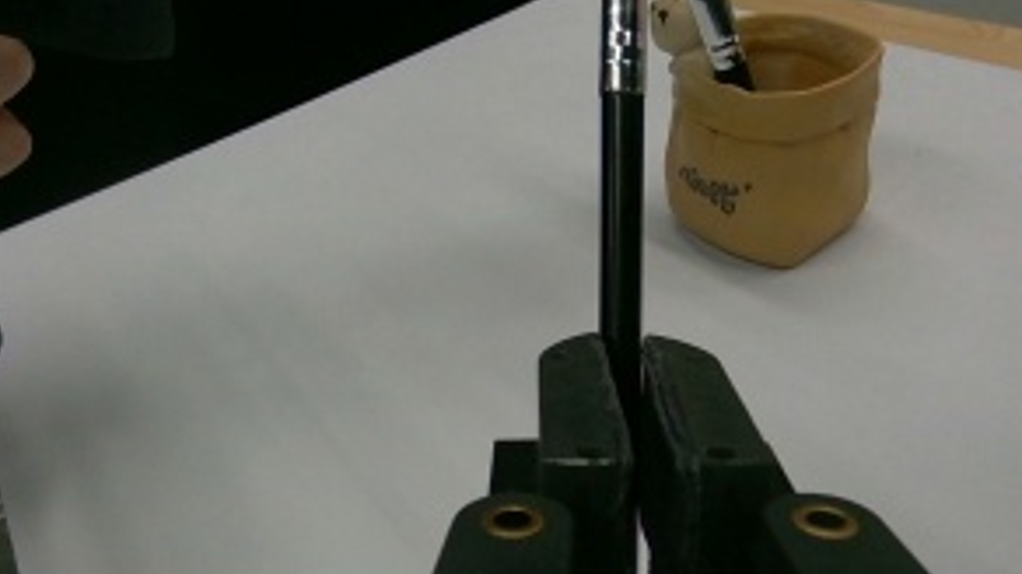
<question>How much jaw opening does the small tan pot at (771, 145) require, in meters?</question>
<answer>Approx. 0.077 m</answer>
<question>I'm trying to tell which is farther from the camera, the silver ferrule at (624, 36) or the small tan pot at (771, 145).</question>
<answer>The small tan pot</answer>
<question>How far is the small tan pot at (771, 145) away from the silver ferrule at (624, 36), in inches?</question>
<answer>Approx. 8.2 in</answer>
